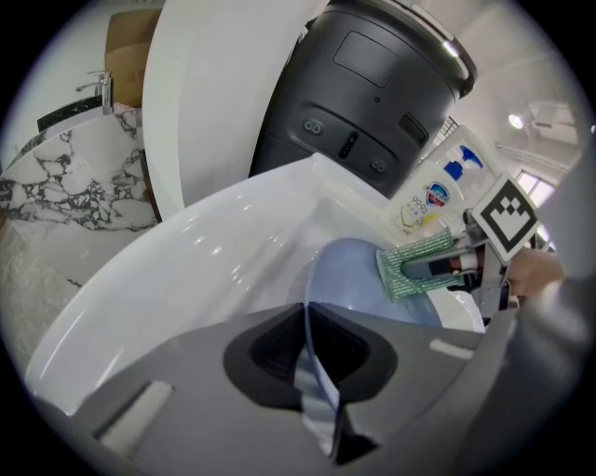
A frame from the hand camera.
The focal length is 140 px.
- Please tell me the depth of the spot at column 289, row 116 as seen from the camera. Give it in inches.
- 13.0 in
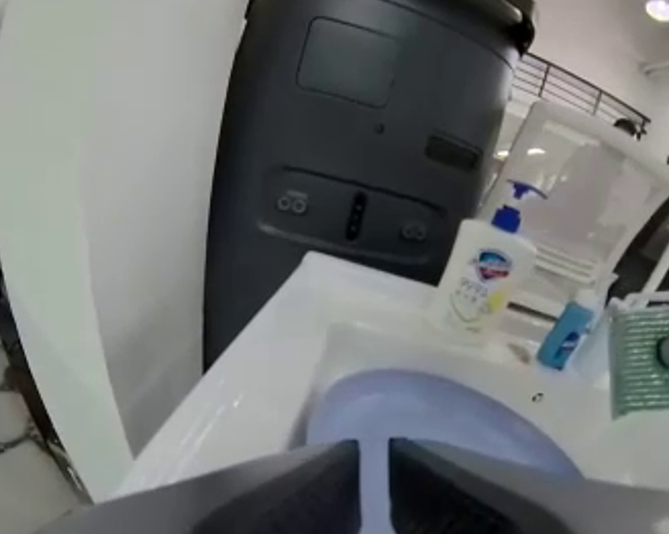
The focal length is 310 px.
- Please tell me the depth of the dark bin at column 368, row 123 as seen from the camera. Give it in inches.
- 19.5 in
